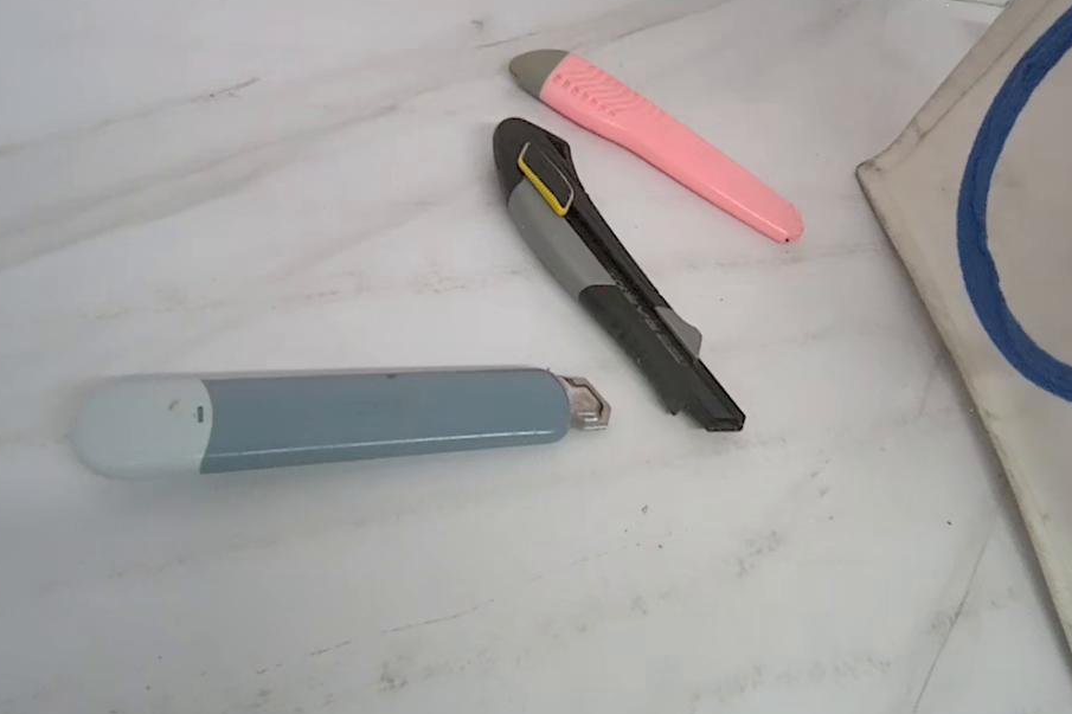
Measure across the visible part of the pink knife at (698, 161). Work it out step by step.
Actual size: about 15.5 cm
Edge pixels: (519, 56), (801, 221)
Size in the image = sqrt((801 - 519)^2 + (221 - 56)^2) = 327 px
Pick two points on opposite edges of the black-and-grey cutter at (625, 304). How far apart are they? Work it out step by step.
Actual size: about 14.9 cm
Edge pixels: (499, 125), (714, 430)
Size in the image = sqrt((714 - 499)^2 + (430 - 125)^2) = 373 px
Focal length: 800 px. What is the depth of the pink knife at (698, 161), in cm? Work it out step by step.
Depth = focal length * actual size / size in the image = 800 * 15.5 / 327 = 37.9 cm
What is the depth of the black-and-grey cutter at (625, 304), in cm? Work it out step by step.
Depth = focal length * actual size / size in the image = 800 * 14.9 / 373 = 32.0 cm
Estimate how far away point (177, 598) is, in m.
0.219
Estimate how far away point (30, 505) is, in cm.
21.8
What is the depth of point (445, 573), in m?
0.249
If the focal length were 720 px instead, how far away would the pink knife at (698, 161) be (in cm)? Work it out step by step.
Depth = focal length * actual size / size in the image = 720 * 15.5 / 327 = 34.1 cm
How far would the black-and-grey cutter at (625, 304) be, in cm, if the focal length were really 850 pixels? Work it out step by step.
Depth = focal length * actual size / size in the image = 850 * 14.9 / 373 = 34.0 cm
